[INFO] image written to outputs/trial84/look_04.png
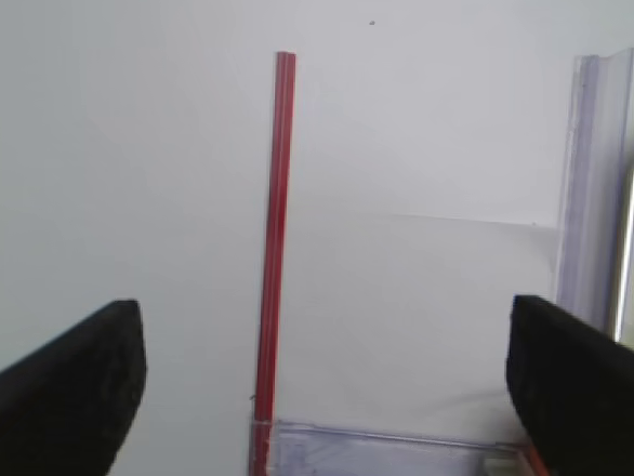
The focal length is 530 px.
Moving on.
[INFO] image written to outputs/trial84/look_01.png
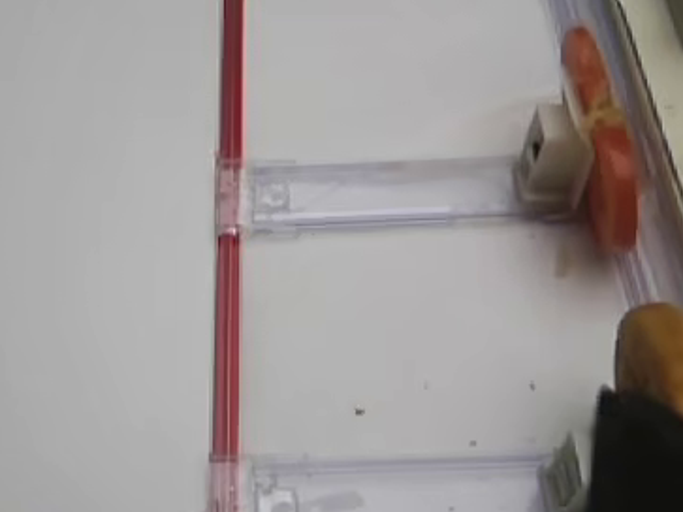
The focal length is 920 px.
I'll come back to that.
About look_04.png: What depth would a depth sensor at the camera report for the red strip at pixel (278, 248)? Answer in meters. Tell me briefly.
About 0.303 metres.
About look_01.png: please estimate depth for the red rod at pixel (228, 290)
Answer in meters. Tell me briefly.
The depth is 0.380 metres.
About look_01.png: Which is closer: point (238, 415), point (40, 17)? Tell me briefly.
Point (238, 415), it seems.
